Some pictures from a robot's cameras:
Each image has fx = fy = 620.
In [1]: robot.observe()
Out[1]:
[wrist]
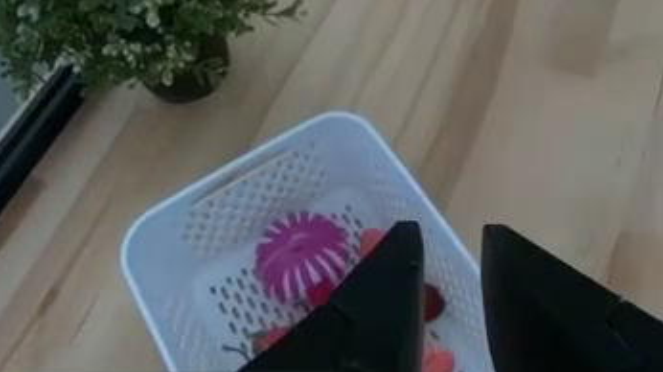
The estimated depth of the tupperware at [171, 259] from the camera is 36.5 cm.
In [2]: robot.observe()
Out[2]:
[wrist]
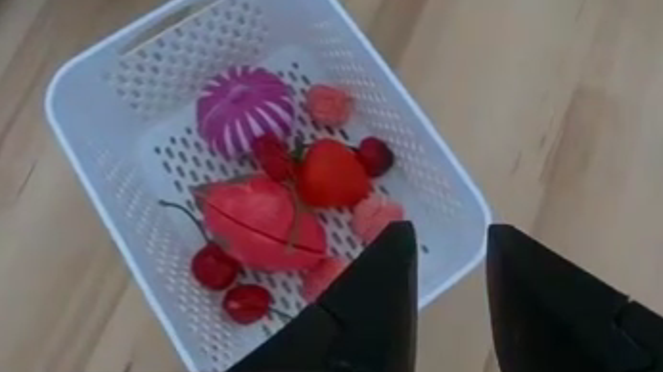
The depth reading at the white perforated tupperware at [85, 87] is 32.5 cm.
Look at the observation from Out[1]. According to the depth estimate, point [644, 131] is 41.5 cm from the camera.
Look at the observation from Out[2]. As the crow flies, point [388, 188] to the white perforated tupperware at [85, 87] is 17.0 cm.
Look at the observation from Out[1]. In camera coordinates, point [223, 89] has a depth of 46.0 cm.
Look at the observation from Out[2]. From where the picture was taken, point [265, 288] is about 35.7 cm away.
